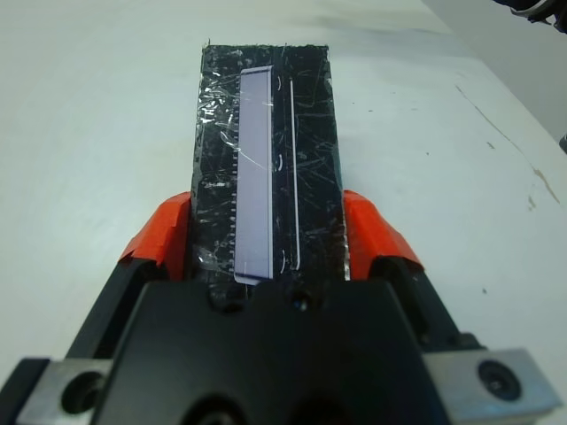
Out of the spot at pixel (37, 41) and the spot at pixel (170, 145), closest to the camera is the spot at pixel (170, 145).
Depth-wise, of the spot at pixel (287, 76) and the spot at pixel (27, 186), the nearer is the spot at pixel (287, 76).
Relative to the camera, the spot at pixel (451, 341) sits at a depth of six centimetres.
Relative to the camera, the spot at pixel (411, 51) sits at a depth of twenty-seven centimetres.
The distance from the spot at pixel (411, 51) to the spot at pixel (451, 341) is thirty-one centimetres.
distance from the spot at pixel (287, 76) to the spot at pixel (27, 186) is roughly sixteen centimetres
